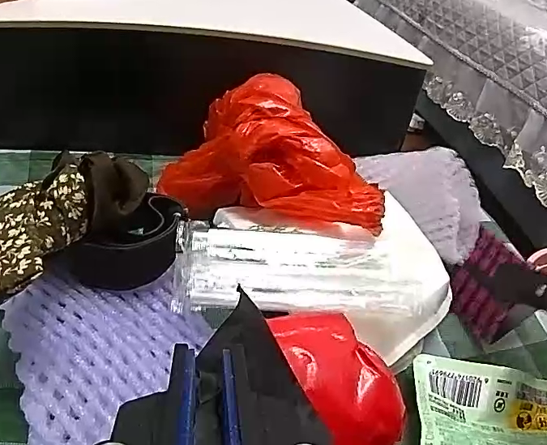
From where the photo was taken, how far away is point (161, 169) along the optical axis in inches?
12.90

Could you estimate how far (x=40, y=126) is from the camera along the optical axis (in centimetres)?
30.3

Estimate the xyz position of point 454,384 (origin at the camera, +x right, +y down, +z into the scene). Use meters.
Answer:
(0.090, 0.077, 0.224)

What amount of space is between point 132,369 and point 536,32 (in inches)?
38.72

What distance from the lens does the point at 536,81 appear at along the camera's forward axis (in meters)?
0.845

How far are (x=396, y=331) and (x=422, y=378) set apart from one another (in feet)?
0.085

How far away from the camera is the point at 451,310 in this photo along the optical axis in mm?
282

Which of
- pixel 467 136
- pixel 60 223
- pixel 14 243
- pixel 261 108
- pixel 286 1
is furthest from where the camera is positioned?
pixel 467 136

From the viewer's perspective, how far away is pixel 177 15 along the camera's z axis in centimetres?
30.6

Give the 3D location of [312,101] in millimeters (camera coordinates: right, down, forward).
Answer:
(28, -83, 338)

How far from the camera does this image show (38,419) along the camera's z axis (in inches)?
5.81

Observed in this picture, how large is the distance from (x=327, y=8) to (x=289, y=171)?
242 mm

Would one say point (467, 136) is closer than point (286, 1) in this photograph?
No

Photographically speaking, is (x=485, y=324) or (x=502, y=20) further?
(x=502, y=20)

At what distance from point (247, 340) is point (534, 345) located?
0.220 m

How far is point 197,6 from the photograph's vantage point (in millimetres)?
336

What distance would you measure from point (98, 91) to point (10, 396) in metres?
0.199

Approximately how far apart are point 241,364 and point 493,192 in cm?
101.6

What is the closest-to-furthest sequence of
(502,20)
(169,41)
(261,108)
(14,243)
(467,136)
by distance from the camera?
(14,243)
(261,108)
(169,41)
(502,20)
(467,136)

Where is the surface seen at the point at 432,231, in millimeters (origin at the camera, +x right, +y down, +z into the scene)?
(88, 5, 266)

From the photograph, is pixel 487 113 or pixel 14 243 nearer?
pixel 14 243

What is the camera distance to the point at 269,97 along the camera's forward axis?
10.39 inches

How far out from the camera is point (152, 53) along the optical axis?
292 mm
